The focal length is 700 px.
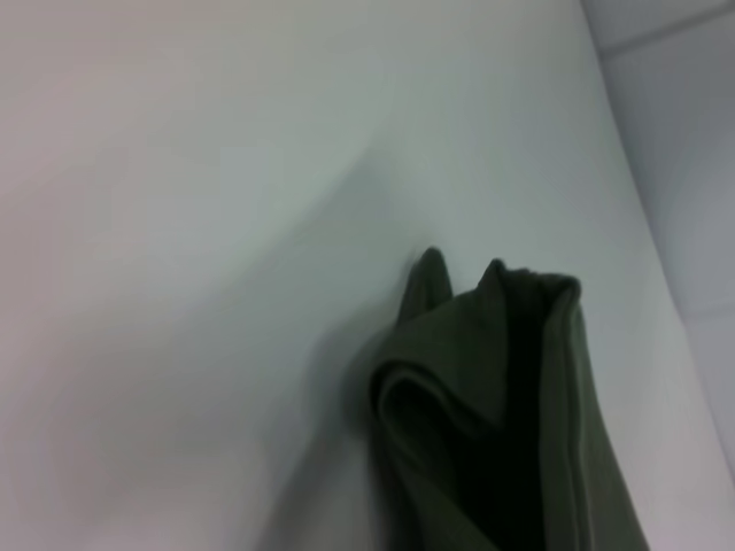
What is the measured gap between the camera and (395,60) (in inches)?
13.11

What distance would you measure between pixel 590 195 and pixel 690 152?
0.287 meters

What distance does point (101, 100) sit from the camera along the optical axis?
6.77 inches

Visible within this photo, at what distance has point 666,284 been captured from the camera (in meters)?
0.958

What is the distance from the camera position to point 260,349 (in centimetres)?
20.5

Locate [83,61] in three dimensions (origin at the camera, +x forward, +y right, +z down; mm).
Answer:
(169, -66, -52)

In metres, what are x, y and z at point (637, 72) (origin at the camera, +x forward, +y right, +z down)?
(0.832, 0.328, -0.244)

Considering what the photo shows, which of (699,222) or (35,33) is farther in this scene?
(699,222)

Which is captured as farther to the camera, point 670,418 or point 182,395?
point 670,418

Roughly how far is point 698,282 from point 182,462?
921 millimetres

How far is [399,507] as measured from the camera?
0.251 metres

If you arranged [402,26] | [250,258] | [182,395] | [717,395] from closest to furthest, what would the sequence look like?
[182,395], [250,258], [402,26], [717,395]

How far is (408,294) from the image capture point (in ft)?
0.955

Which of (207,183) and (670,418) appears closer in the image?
(207,183)

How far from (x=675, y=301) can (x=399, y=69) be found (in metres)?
0.775

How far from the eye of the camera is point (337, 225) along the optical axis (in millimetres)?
257

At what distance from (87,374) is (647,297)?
0.757 m

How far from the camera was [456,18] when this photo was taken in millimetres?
424

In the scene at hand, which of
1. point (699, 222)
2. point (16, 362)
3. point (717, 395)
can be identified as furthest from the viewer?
point (717, 395)

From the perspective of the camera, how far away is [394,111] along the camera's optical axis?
32.1 cm

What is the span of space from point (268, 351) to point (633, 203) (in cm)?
75.7

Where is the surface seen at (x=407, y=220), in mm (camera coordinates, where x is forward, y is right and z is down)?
(309, 21, -26)

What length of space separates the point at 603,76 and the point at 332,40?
656 millimetres
